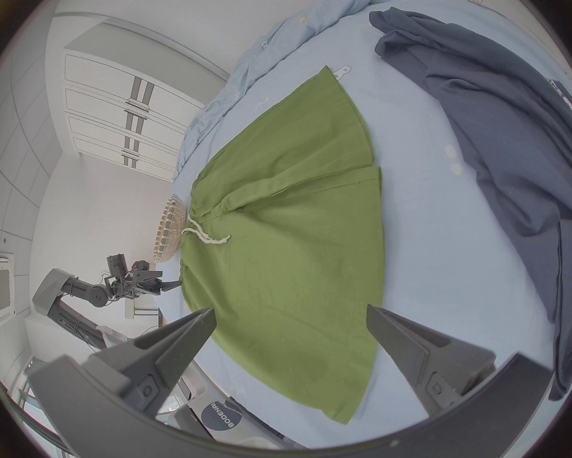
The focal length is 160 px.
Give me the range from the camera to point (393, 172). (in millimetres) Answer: approximately 134 mm
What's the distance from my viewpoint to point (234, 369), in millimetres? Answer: approximately 216 mm
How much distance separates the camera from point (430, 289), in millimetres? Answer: approximately 95 mm
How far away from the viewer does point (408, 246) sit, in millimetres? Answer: approximately 115 mm
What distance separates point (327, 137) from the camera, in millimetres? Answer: approximately 185 mm
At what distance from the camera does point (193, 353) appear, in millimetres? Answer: approximately 60 mm
